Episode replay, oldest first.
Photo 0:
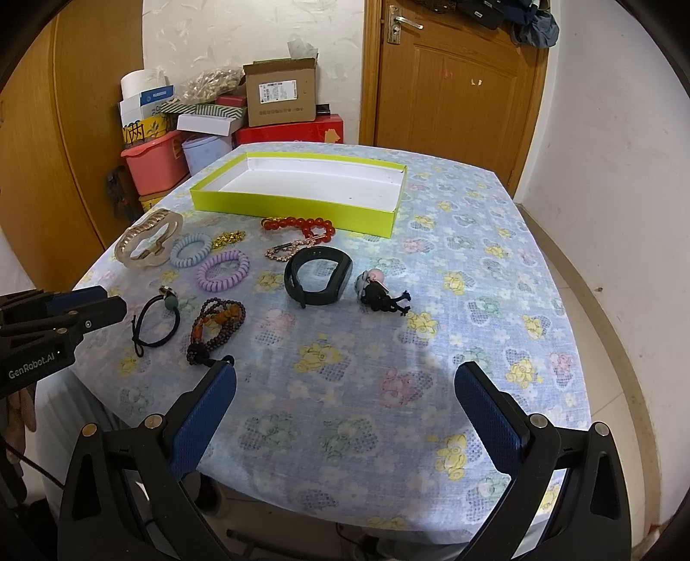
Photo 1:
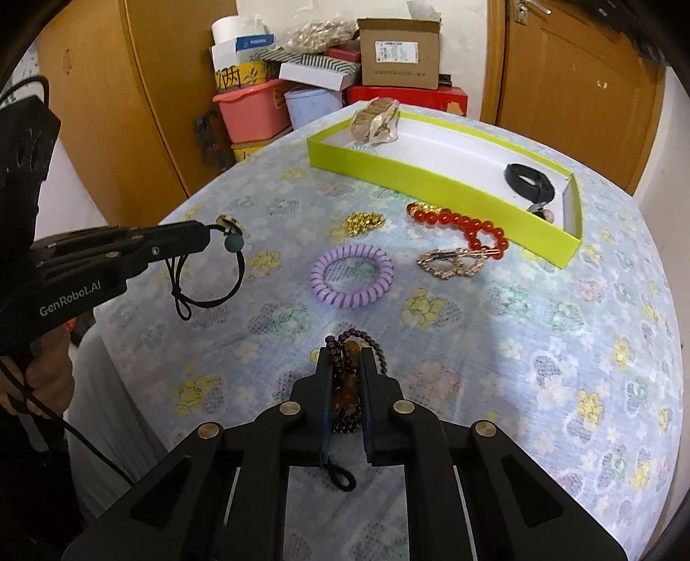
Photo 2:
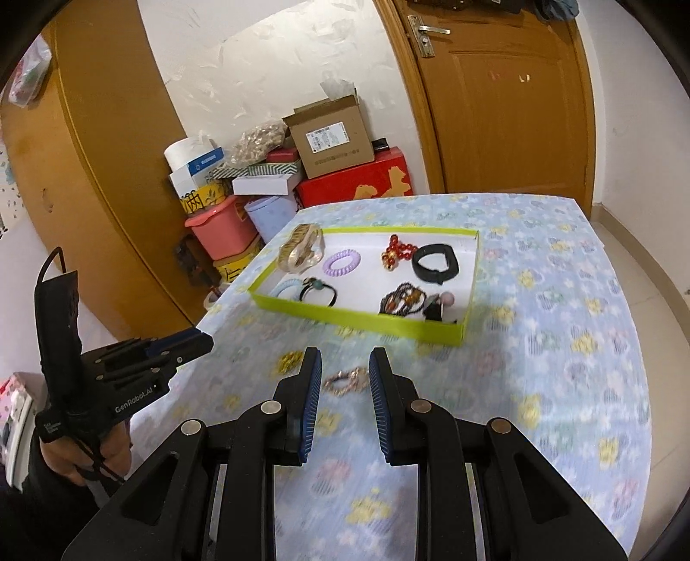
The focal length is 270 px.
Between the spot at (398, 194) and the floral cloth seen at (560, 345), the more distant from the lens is the spot at (398, 194).
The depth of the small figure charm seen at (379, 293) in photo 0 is twenty-one centimetres.
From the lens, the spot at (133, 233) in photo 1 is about twelve centimetres away.
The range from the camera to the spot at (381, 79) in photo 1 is sixty-five centimetres.
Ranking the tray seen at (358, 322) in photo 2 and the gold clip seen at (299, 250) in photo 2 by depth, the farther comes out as the gold clip.
